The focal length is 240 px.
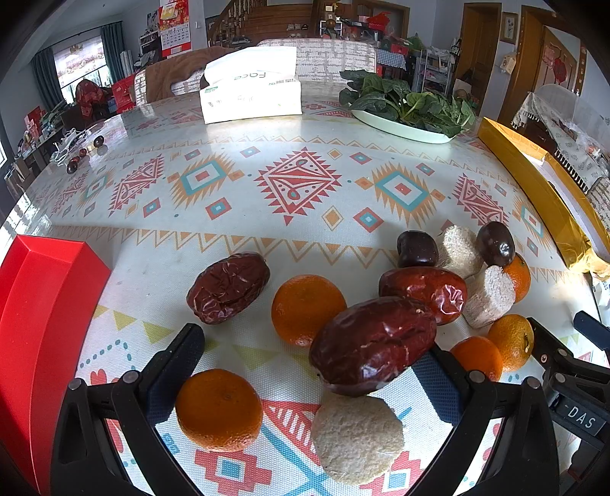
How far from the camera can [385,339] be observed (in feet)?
0.22

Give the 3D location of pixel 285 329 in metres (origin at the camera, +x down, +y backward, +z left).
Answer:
(0.031, -0.096, 0.008)

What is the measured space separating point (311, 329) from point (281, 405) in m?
0.04

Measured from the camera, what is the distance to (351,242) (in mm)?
150

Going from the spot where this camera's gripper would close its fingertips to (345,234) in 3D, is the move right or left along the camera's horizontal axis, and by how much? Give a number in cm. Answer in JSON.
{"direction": "right", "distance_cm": 2.8}

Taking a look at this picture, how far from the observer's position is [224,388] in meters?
0.08

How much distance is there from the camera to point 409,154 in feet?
0.74

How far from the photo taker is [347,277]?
134mm

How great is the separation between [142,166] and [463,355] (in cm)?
34.5

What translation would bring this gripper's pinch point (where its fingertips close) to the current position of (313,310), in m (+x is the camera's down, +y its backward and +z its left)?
(-0.013, 0.035, -0.004)

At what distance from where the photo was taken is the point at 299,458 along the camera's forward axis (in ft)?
0.25

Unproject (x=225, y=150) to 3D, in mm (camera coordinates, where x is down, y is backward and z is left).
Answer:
(-116, -227, 86)

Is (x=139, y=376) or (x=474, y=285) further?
(x=474, y=285)

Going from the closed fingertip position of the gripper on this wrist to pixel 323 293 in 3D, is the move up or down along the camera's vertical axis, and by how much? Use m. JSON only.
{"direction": "up", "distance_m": 0.019}

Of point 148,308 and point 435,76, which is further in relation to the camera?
point 435,76

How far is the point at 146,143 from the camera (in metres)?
0.27

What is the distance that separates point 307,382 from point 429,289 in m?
0.07

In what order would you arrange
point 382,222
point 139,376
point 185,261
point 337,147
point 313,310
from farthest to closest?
1. point 337,147
2. point 382,222
3. point 185,261
4. point 313,310
5. point 139,376

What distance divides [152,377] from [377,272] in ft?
0.42

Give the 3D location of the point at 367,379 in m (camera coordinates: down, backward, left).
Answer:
(0.039, -0.065, -0.020)

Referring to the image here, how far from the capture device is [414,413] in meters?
0.09

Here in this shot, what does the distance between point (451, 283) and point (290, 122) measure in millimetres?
272

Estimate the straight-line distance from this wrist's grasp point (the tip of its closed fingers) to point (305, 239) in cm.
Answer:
5.1

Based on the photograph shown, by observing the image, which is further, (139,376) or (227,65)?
(227,65)

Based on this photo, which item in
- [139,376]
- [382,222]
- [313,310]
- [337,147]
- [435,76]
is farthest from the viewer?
[435,76]

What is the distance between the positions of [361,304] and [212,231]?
118 mm

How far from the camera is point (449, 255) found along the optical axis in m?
0.12
